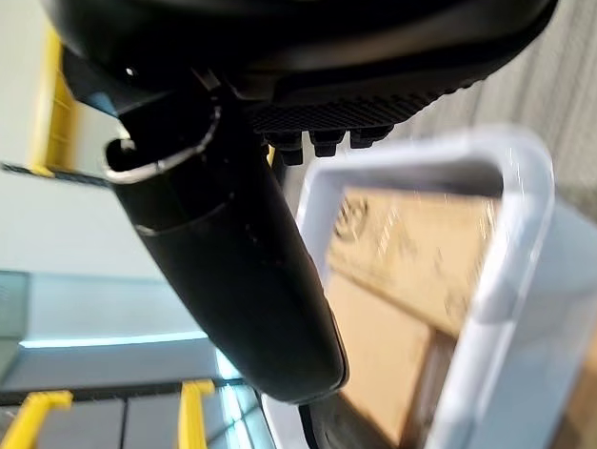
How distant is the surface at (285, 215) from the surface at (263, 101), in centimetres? ~2.3 centimetres
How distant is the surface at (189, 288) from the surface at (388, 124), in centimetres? ~6.2 centimetres
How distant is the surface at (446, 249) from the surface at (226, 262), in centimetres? ~31.0 centimetres
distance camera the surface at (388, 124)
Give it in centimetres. Somewhere near 7.5 centimetres.
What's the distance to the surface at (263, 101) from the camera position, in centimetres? The camera is 5.5 centimetres from the surface at (263, 101).
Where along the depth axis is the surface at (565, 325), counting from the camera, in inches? Looks like 10.9 inches.
